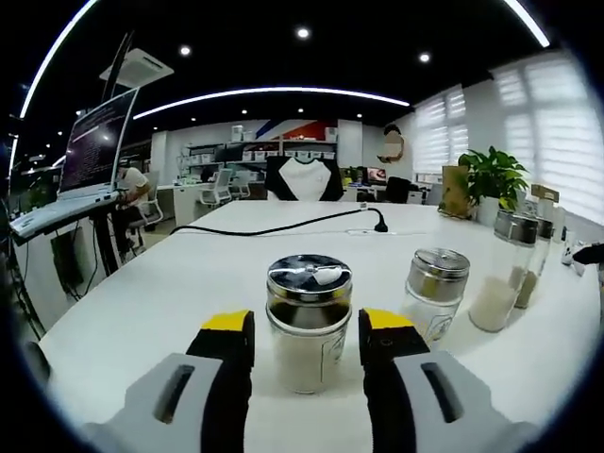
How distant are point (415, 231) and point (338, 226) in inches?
8.91

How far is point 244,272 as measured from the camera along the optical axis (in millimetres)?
267

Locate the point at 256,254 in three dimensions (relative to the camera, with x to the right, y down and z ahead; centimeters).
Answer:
(-9.1, 5.2, 33.4)

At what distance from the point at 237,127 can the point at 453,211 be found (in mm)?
5205

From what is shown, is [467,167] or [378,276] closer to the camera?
[378,276]

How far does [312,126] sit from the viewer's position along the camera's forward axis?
4924 millimetres

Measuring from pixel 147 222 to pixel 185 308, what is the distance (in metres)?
1.91

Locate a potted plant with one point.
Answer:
(495, 175)

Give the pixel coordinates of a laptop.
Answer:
(90, 151)

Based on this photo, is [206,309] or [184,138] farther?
[184,138]

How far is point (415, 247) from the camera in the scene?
376mm

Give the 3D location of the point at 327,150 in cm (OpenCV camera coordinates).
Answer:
(50.6, -191.8, 489.6)

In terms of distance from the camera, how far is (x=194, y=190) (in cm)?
286.4

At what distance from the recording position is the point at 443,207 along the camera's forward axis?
815 mm

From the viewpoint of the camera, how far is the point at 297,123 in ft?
16.05

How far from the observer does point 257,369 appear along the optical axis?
0.376ft

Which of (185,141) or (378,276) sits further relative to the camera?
(185,141)

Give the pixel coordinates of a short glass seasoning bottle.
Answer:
(308, 349)

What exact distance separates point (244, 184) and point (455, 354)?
14.741ft

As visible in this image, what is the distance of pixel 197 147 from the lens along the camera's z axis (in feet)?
15.63

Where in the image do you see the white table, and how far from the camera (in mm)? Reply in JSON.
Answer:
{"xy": [170, 293], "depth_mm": 191}
